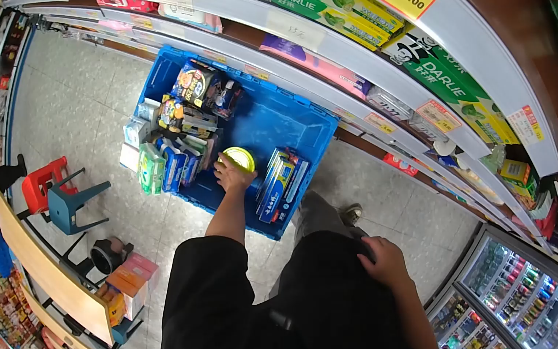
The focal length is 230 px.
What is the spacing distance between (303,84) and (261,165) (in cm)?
53.5

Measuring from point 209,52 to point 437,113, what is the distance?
22.25 inches

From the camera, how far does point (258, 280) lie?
1.647m

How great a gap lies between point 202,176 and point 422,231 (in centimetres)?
179.4

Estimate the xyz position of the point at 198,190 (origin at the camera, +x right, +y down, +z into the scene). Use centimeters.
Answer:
(-28.6, 5.9, 76.4)

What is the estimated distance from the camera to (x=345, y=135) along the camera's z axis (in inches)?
47.43

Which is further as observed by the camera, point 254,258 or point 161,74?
point 254,258

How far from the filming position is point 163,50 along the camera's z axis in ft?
1.791

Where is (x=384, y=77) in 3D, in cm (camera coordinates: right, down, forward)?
(13.2, -11.9, 23.8)

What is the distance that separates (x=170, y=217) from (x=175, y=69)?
121.3 centimetres

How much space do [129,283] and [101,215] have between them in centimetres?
66.7

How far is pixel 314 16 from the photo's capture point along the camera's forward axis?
0.193m

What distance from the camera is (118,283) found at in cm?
122.7

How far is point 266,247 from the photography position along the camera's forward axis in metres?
1.585

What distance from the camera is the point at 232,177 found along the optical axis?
0.704m

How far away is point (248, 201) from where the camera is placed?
836mm

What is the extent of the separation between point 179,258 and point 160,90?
545 millimetres

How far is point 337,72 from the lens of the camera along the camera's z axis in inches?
14.10

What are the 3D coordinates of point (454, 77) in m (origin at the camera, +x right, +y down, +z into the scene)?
(0.188, -0.100, 0.168)
